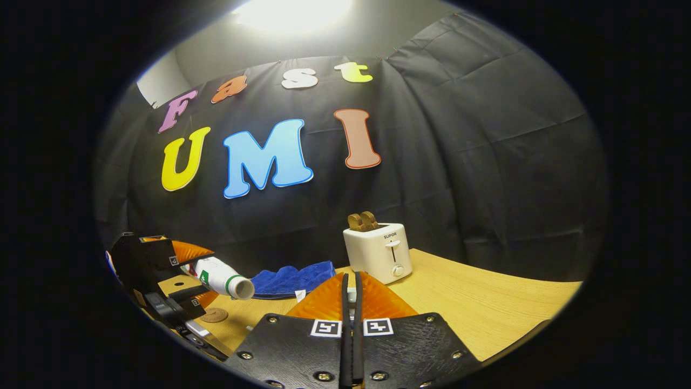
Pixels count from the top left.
Prompt: the spot at (280, 231) further than 100 cm from cam
Yes or no?
Response: No

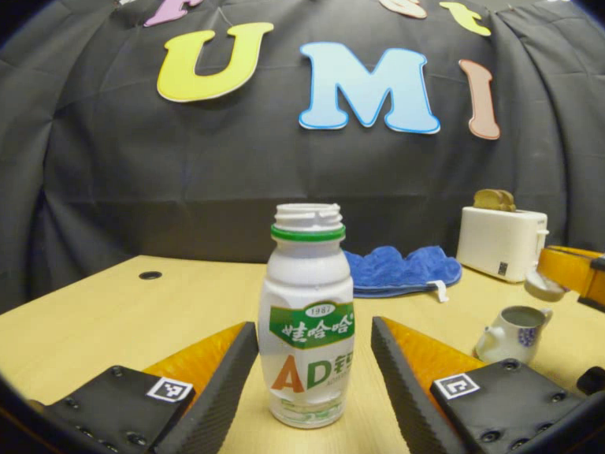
Prompt: the table @ (120, 321) further than 16 cm from cam
Yes or no?
Response: Yes

